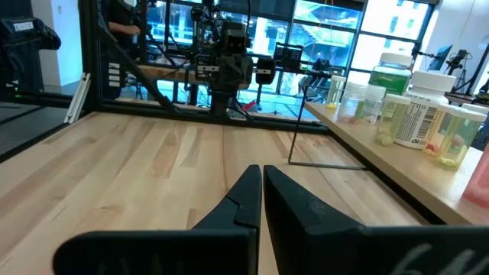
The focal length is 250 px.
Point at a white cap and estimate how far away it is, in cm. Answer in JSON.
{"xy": [390, 57], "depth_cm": 41.8}
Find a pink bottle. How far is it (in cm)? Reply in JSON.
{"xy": [476, 194], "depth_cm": 20.1}
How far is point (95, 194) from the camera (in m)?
0.344
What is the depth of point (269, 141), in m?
0.608
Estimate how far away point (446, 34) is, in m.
3.401
